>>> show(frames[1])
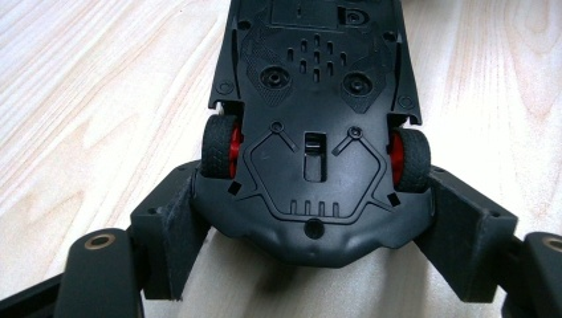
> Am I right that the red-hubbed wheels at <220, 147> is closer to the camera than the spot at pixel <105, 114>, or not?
Yes.
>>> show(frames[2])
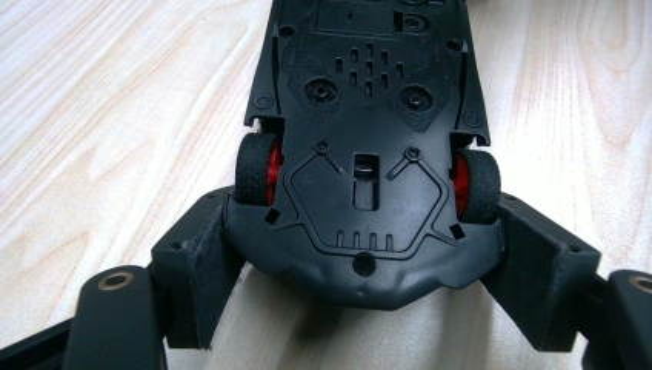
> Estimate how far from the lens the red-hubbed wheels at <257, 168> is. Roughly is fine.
~7 cm.
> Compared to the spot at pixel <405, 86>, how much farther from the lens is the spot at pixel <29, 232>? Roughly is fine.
~4 cm.
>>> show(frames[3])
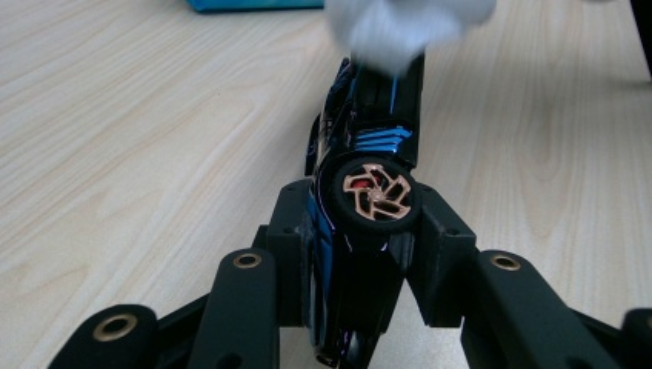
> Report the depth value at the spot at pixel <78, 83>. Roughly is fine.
~20 cm.
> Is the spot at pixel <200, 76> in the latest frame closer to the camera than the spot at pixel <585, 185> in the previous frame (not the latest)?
No.
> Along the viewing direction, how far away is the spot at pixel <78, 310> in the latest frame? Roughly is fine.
~12 cm.
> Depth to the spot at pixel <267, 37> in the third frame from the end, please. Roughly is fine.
~9 cm.
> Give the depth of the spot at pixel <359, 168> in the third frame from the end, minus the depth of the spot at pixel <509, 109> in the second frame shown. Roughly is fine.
-5 cm.
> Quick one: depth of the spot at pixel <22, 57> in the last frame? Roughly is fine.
~21 cm.
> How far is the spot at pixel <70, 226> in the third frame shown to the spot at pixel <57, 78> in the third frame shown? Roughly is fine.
~12 cm.
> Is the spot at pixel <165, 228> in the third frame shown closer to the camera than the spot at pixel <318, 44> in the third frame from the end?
No.
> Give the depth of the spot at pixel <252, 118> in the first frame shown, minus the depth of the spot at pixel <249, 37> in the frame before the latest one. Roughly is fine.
-8 cm.
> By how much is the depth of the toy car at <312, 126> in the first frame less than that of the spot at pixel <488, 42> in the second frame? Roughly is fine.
7 cm.
